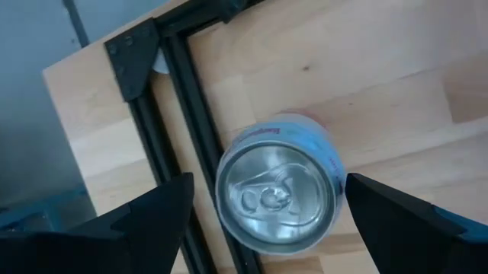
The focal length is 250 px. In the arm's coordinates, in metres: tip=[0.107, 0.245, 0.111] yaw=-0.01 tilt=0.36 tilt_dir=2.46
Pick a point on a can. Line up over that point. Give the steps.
Can: pixel (280, 187)
Spot straight below the gripper: (269, 181)
Error right in the picture ≈ 0.005 m
Error up in the picture ≈ -0.002 m
Picture right, in the arm's axes = (cos(yaw), sin(yaw)) = (cos(-0.01), sin(-0.01)) = (1.000, -0.010)
Picture up, in the arm's axes = (-sin(yaw), cos(yaw)) = (0.010, 1.000)
Move = error right · picture right + error up · picture up = 0.005 · (1.000, -0.010) + (-0.002) · (0.010, 1.000) = (0.005, -0.002) m
Target = tip + move = (0.107, 0.245) + (0.005, -0.002) = (0.112, 0.243) m
Length of the move = √(0.005² + (-0.002)²) = 0.005 m
Already lined up (within 0.02 m)? 0.005 < 0.02, so yes
